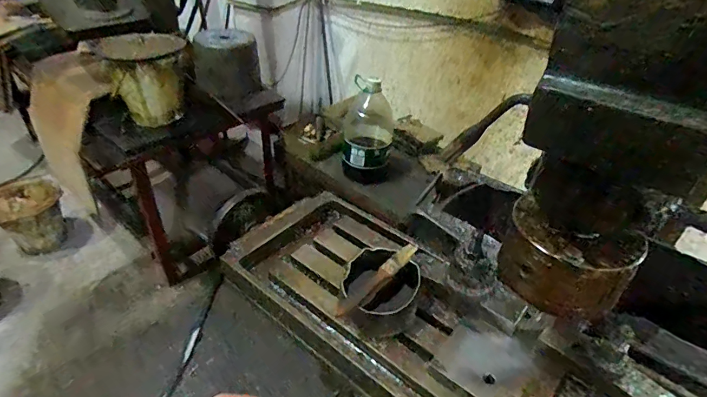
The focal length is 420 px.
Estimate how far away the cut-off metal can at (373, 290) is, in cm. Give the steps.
Edges: (378, 247), (378, 338)
Actual span across the view: about 12.3 cm
Span in the image = 338 - 247 = 91 px
Depth = focal length * actual span / span in the image = 420 * 12.3 / 91 = 56.8 cm
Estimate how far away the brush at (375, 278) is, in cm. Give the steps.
Edges: (336, 316), (410, 243)
Actual span across the view: about 13.6 cm
Span in the image = sqrt((410 - 336)^2 + (316 - 243)^2) = 104 px
Depth = focal length * actual span / span in the image = 420 * 13.6 / 104 = 54.9 cm
